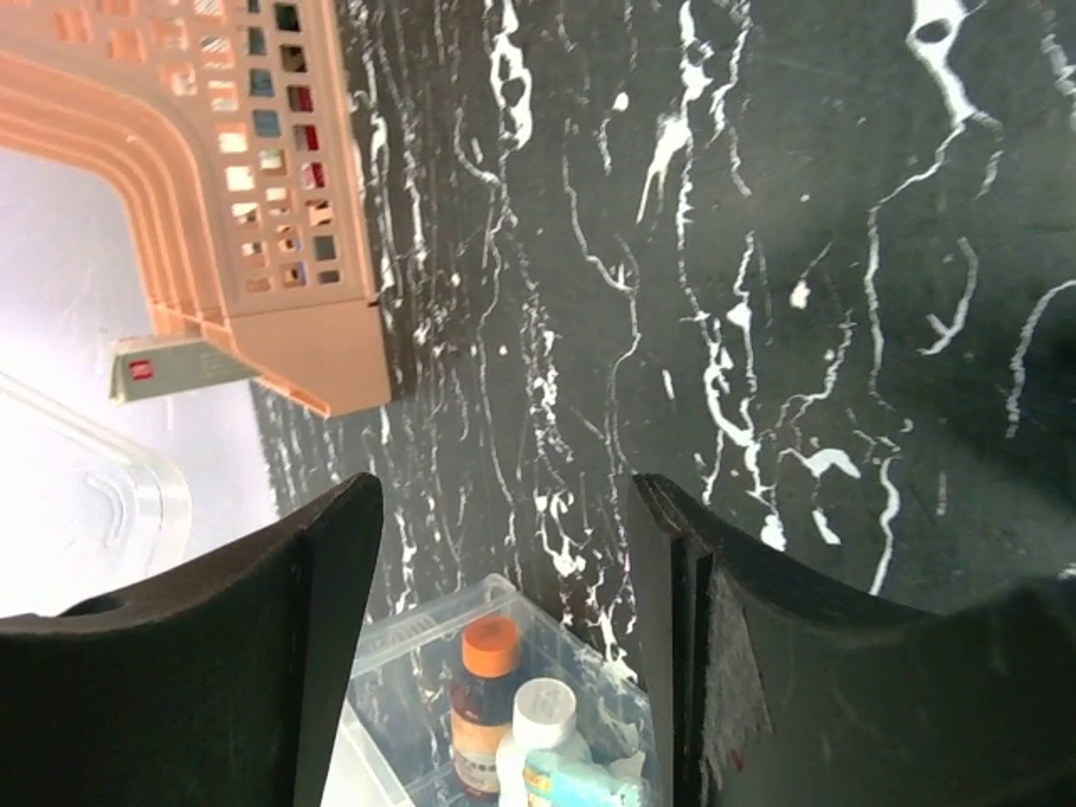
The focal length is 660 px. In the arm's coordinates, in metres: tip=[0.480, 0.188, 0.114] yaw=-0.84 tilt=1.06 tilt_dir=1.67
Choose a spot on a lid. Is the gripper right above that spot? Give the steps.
Lid: pixel (491, 638)
Going straight down, the gripper lands at: (761, 406)
Offset right in the picture ≈ -0.118 m
Offset up in the picture ≈ -0.152 m
Picture right, in the arm's axes = (cos(yaw), sin(yaw)) = (cos(-0.84), sin(-0.84)) = (0.667, -0.745)
Picture up, in the arm's axes = (-sin(yaw), cos(yaw)) = (0.745, 0.667)
Move = offset right × picture right + offset up × picture up = -0.118 × (0.667, -0.745) + (-0.152) × (0.745, 0.667) = (-0.192, -0.013) m
Goal = tip + move = (0.480, 0.188) + (-0.192, -0.013) = (0.288, 0.175) m
Distance to move = √((-0.192)² + (-0.013)²) = 0.192 m
Lined up (within 0.02 m)? 0.192 ≥ 0.02, so no
